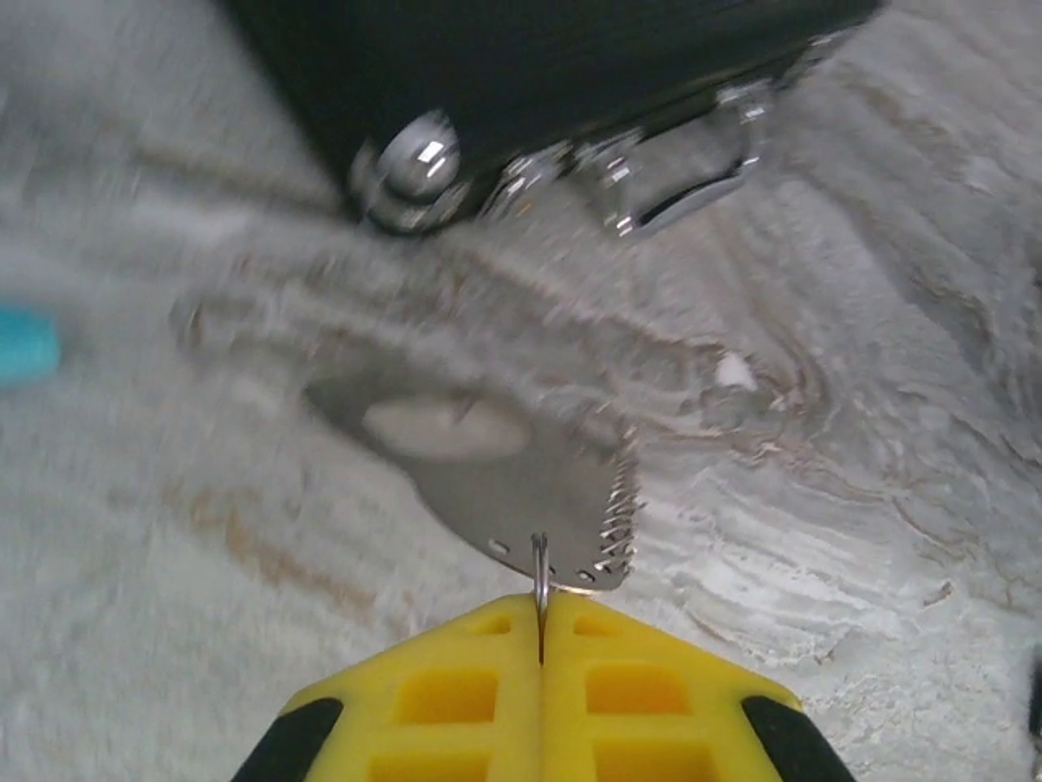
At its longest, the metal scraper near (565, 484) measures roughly 4.4 in.
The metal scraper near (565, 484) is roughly 2.2 in across.
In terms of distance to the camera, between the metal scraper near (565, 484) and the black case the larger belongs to the metal scraper.
